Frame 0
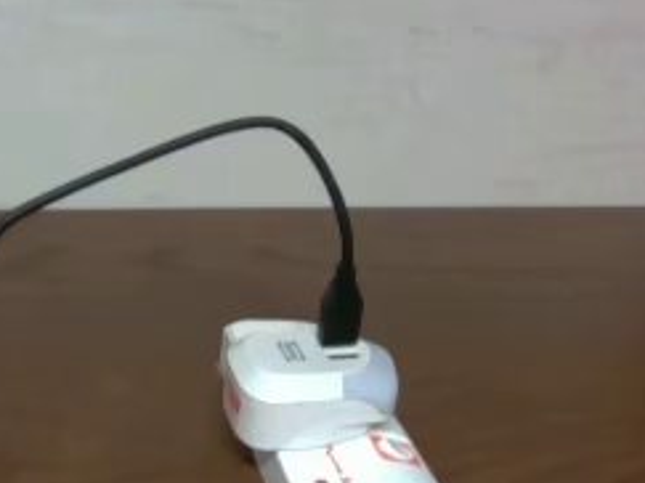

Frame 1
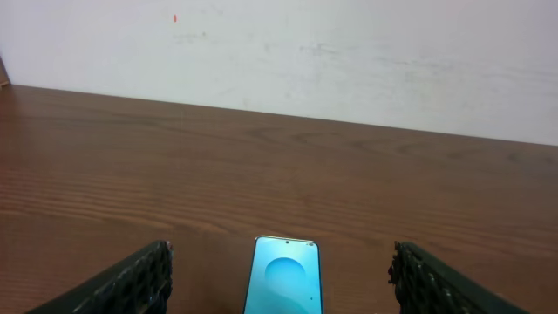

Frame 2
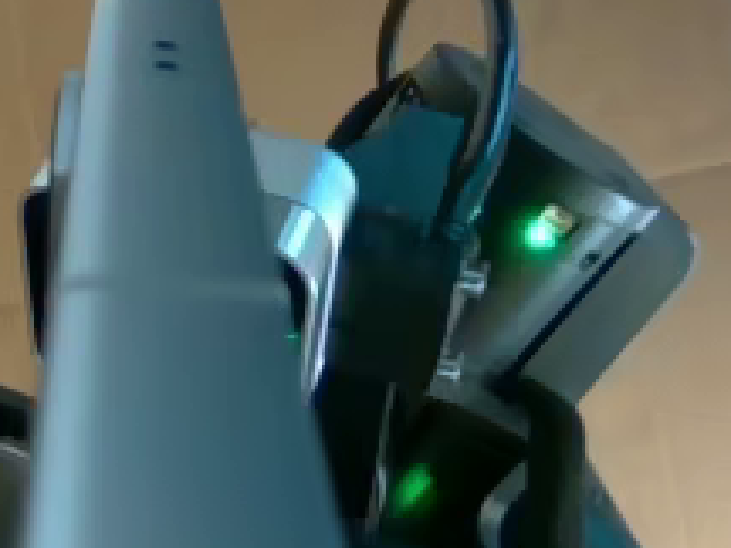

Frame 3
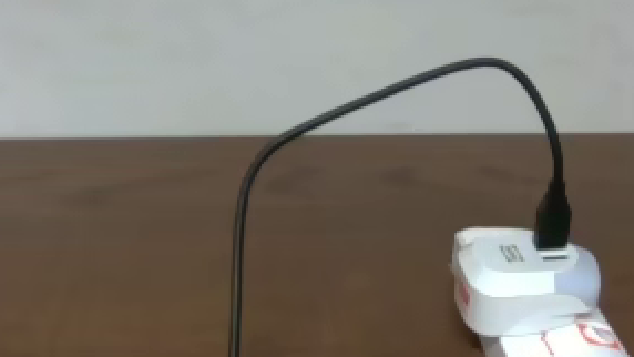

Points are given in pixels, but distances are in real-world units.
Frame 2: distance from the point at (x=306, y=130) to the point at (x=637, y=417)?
378 mm

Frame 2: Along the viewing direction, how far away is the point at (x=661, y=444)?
1057 mm

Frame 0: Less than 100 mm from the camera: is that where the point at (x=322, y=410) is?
nope

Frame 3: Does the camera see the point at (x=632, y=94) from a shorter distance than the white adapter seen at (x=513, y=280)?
nope

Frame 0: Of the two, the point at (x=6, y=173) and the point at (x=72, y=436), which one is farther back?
the point at (x=6, y=173)

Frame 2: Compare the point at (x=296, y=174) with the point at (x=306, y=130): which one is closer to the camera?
the point at (x=296, y=174)

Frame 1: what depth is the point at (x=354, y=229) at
349 mm

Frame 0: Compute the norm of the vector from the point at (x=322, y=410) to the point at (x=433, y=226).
311 mm

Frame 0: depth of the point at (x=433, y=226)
636 mm

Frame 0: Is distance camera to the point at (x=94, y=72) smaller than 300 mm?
nope

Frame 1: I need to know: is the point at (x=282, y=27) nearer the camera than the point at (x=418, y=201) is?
nope

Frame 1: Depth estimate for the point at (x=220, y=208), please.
352 mm

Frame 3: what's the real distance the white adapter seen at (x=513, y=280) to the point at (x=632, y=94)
370 mm

